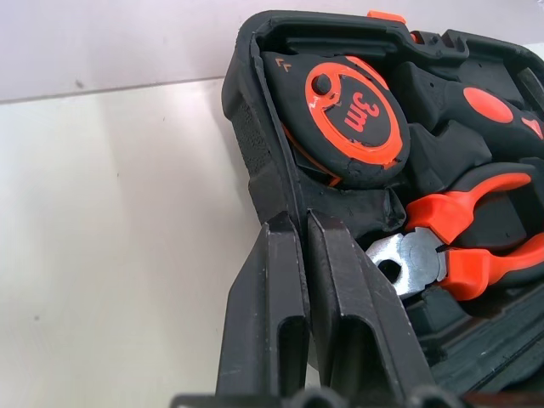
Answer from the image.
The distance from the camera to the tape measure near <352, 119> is 11.7cm.
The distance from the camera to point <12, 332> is 8.9cm.
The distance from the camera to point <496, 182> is 14.2cm.
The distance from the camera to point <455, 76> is 16.4cm.
